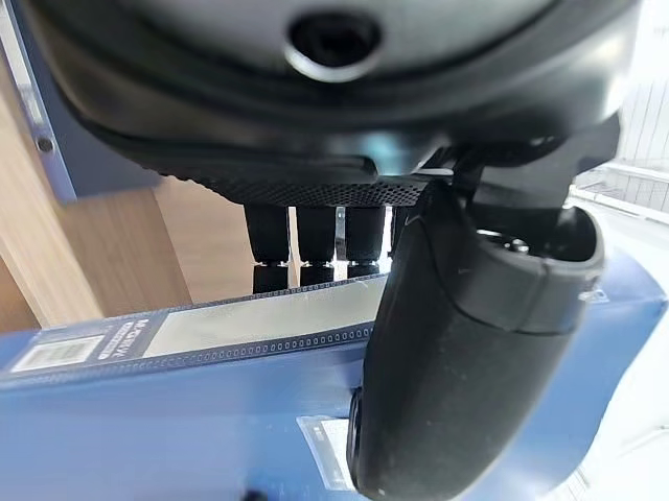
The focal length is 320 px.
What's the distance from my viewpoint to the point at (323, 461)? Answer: 4.5 inches
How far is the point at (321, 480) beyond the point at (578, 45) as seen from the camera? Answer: 3.2 inches
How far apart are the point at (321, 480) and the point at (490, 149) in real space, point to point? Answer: 5.0 inches
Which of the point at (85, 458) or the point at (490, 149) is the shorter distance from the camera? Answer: the point at (490, 149)
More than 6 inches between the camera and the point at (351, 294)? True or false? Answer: false
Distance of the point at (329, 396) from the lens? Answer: 3.9 inches
